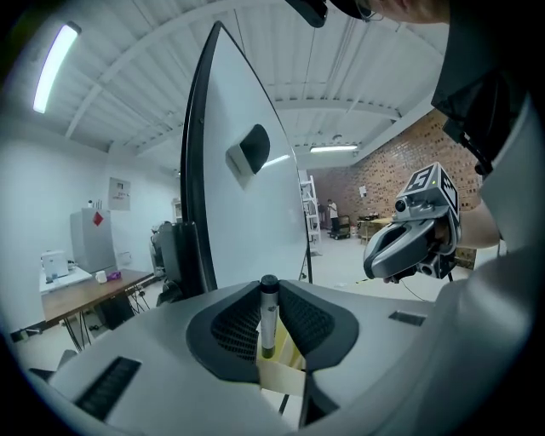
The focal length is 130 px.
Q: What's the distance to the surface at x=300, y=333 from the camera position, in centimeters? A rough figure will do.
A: 7cm
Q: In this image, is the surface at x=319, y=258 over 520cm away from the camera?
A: No
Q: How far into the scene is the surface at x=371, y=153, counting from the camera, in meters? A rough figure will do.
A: 2.75m
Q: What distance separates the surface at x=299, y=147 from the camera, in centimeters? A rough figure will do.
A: 333cm
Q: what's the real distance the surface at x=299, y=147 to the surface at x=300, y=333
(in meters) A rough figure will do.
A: 3.90m
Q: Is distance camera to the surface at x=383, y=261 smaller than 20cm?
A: Yes
